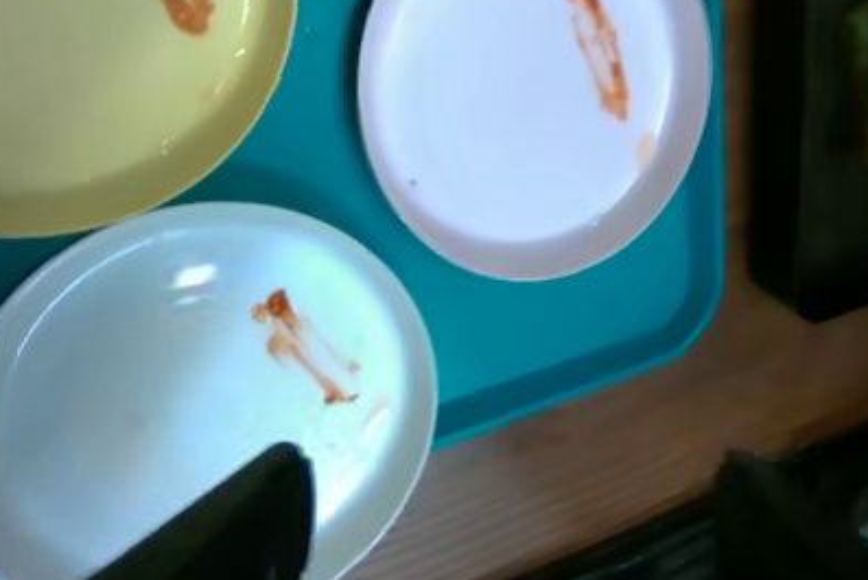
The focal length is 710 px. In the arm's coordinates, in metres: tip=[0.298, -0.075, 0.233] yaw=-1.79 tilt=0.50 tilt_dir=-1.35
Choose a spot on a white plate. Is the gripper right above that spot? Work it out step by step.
White plate: pixel (127, 392)
Going straight down, the gripper lands at: (264, 178)
Offset right in the picture ≈ -0.062 m
Offset up in the picture ≈ -0.086 m
Picture right, in the arm's axes = (cos(yaw), sin(yaw)) = (cos(-1.79), sin(-1.79)) = (-0.217, -0.976)
Picture up, in the arm's axes = (-sin(yaw), cos(yaw)) = (0.976, -0.217)
Move = offset right * picture right + offset up * picture up = -0.062 * (-0.217, -0.976) + (-0.086) * (0.976, -0.217) = (-0.070, 0.079) m
Target = tip + move = (0.298, -0.075) + (-0.070, 0.079) = (0.228, 0.004) m
Distance to move = sqrt((-0.070)^2 + 0.079^2) = 0.106 m
Lined up (within 0.02 m)? 0.106 >= 0.02, so no
